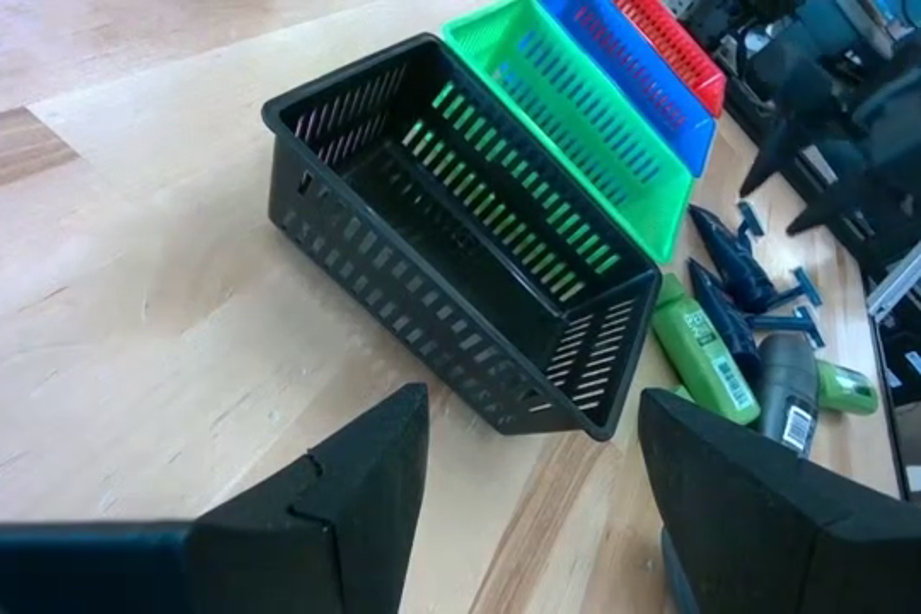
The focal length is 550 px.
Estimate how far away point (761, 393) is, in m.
0.33
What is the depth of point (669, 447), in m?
0.09
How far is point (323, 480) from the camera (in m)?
0.07
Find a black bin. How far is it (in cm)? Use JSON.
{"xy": [447, 256], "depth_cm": 27.1}
